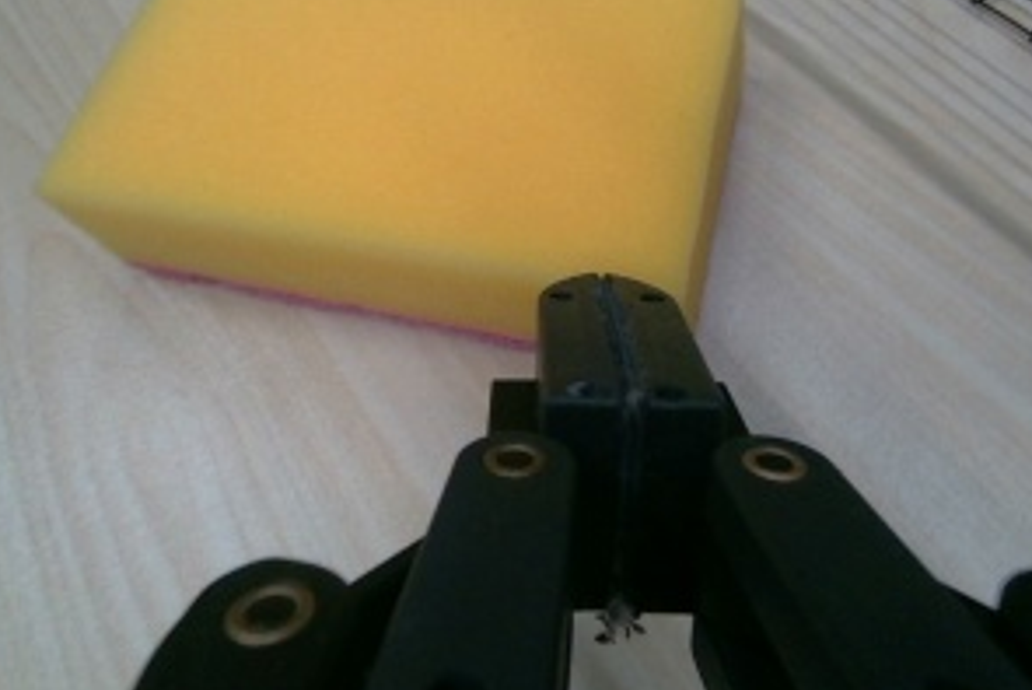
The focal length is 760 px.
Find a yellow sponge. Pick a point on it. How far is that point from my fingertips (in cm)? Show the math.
Where the fingertips would meet: at (583, 324), depth ~ 11.2 cm
Yellow sponge: at (404, 124), depth ~ 12.3 cm
Ahead = object depth - fingertip depth = 12.3 - 11.2 = 1.1 cm
Right of the fingertips ~ -2.8 cm
Down from the fingertips ~ -3.2 cm
Total distance = sqrt(ahead**2 + right**2 + down**2) = sqrt(1.1**2 + (-2.8)**2 + (-3.2)**2) = 4.4 cm
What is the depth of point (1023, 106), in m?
0.142
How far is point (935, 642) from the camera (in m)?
0.049
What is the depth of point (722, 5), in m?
0.127
